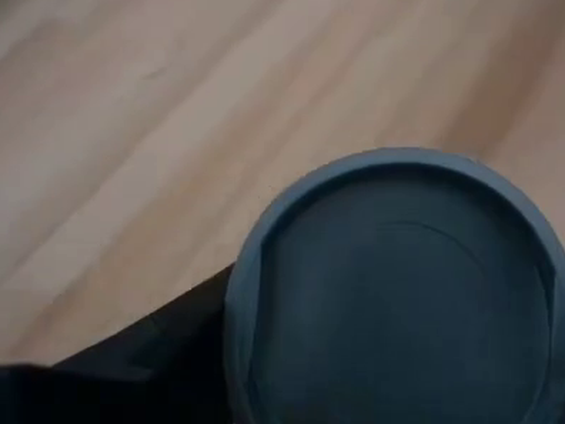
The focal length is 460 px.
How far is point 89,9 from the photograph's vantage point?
0.890 feet

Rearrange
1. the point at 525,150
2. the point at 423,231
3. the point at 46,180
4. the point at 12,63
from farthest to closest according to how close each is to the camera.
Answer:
the point at 12,63 > the point at 46,180 > the point at 525,150 > the point at 423,231

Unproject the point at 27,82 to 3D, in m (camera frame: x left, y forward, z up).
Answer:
(0.129, 0.258, 0.067)

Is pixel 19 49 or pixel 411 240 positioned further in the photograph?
pixel 19 49

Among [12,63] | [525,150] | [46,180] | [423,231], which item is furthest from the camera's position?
[12,63]

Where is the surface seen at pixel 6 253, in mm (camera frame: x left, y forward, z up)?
(122, 227, -18)

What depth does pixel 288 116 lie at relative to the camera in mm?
236

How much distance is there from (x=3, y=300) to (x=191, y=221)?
85 millimetres

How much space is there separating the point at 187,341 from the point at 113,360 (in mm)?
10

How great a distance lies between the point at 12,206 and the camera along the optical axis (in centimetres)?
23.5

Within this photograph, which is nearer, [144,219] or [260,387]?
[260,387]

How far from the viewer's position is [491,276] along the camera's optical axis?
8.0cm

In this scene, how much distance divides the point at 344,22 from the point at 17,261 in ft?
0.655

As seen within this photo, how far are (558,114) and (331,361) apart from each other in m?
0.207

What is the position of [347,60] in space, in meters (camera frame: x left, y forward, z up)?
(-0.035, 0.244, 0.081)

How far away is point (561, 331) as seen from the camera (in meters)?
0.077

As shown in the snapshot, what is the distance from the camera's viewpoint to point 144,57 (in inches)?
10.10

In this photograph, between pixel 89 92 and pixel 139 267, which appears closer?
pixel 139 267

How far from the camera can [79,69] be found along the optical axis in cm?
25.8

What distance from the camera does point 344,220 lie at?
86 millimetres

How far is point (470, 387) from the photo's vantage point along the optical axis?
0.078m

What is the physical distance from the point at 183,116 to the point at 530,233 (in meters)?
0.196

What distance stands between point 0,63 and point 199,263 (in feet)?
0.510
